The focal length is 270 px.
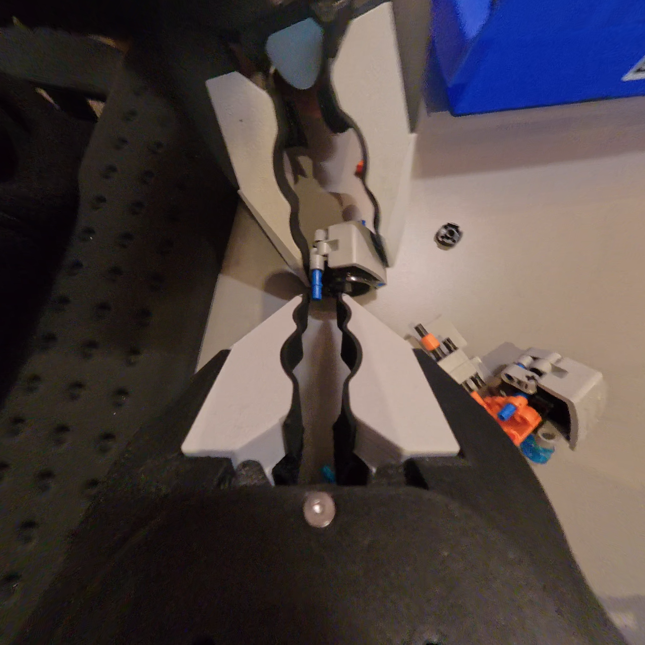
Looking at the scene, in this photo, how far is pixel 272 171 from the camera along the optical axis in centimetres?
12.5

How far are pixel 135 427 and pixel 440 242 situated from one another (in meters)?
0.209

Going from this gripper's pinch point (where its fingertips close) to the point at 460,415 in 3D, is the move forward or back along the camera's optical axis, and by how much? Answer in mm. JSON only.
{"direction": "back", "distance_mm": 81}

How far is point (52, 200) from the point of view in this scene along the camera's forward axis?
0.150 meters

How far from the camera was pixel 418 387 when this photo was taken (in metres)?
0.080

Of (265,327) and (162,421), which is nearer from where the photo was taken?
(162,421)

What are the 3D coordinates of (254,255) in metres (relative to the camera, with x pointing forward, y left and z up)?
(0.180, 0.045, 0.045)

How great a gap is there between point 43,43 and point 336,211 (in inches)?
20.94

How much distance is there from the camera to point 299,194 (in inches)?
7.50

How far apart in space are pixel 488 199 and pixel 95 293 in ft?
0.841

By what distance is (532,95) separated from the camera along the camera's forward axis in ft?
0.635

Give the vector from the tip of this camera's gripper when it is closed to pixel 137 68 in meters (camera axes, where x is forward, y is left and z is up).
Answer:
(0.032, 0.127, 0.159)

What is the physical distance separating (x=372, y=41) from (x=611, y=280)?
0.665 ft

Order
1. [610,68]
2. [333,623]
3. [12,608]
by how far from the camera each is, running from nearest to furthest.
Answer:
[333,623]
[12,608]
[610,68]

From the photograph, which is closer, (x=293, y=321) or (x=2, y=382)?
(x=293, y=321)

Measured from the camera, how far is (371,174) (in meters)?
0.123

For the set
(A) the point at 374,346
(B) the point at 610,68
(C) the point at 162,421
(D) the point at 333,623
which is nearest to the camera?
(D) the point at 333,623

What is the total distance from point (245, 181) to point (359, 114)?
0.057 metres

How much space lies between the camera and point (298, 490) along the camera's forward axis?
5.2 cm

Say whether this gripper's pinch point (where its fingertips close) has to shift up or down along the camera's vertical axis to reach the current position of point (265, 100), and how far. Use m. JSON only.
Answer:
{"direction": "up", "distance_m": 0.076}

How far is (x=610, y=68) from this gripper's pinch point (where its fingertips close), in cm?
24.9

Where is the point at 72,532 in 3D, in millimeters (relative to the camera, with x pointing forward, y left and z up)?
(127, 117, -98)

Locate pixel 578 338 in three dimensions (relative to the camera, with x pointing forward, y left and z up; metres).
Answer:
(0.169, -0.160, -0.010)

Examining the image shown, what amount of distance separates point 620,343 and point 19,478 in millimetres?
341

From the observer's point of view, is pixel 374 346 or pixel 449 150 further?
pixel 449 150

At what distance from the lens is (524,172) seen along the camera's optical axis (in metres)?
0.195

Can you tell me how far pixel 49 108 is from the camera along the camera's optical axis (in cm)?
17.7
